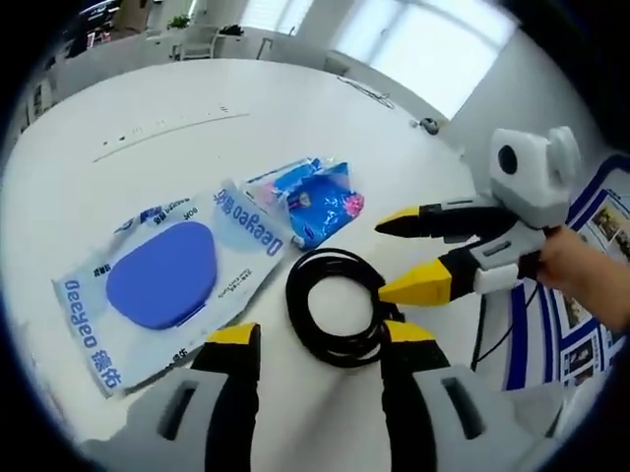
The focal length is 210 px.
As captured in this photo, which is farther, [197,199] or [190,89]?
[190,89]

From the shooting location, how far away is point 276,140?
307 mm

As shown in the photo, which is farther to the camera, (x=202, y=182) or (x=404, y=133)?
(x=404, y=133)

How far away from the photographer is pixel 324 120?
0.440 meters

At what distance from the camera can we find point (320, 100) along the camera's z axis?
0.543 metres

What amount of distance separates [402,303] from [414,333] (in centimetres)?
3.5

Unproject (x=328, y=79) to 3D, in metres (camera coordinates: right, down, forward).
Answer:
(0.043, -0.845, 0.901)

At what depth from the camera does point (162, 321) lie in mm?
106

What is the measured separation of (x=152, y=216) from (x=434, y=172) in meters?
0.718

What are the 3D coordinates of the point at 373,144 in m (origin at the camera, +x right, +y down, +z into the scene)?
(0.134, -0.226, 0.476)

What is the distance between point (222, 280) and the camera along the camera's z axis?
149 millimetres

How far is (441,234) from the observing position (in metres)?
0.178

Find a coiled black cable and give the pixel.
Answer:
(295, 305)

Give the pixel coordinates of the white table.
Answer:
(148,118)

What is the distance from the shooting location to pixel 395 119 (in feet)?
2.810

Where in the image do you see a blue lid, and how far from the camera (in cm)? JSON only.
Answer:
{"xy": [162, 275], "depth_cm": 12.4}

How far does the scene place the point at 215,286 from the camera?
14.4 cm

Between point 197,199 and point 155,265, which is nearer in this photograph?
point 155,265

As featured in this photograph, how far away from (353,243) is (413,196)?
23.4 centimetres

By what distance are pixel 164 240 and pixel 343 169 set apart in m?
0.228

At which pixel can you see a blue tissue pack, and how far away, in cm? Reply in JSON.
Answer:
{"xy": [315, 197], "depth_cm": 24.6}
